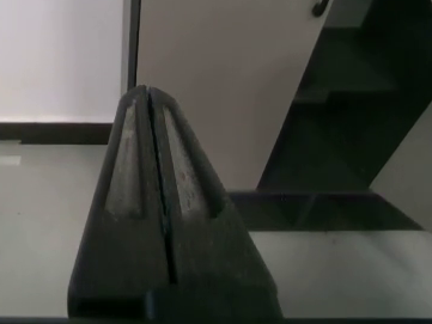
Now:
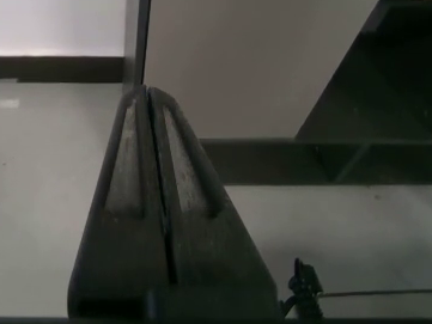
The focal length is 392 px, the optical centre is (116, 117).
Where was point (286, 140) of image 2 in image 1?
[249, 191]
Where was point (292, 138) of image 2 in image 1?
[254, 188]
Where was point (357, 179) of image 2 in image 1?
[315, 226]
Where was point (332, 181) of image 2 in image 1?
[293, 226]
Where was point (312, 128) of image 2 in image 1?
[270, 182]
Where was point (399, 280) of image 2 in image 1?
[350, 311]
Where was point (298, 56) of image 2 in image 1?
[248, 128]
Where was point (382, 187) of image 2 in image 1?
[337, 232]
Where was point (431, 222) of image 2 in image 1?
[378, 262]
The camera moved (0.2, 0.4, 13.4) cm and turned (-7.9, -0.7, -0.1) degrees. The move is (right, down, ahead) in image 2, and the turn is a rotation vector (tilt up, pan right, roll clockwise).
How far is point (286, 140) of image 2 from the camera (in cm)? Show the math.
In image 1: (249, 191)
Lens distortion: small
Without the rotation = (249, 191) rotated by (7.9, 0.7, 0.1) degrees = (252, 137)
Shift in x = 252 - 286 = -34 px
Pixels from centre = 252 - 116 = 136 px
Depth = (focal length * move right - pixels from centre * move ahead) / shift = (392 * 0.2 - 136 * 13.4) / (-34) = (78.4 - 1822.4) / (-34) = -1744 / (-34) = 51.3 cm
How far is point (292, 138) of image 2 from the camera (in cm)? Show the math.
In image 1: (254, 188)
Lens distortion: small
Without the rotation = (254, 188) rotated by (7.9, 0.7, 0.1) degrees = (257, 134)
Shift in x = 257 - 292 = -35 px
Pixels from centre = 257 - 116 = 141 px
Depth = (focal length * move right - pixels from centre * move ahead) / shift = (392 * 0.2 - 141 * 13.4) / (-35) = (78.4 - 1889.4) / (-35) = -1811 / (-35) = 51.7 cm
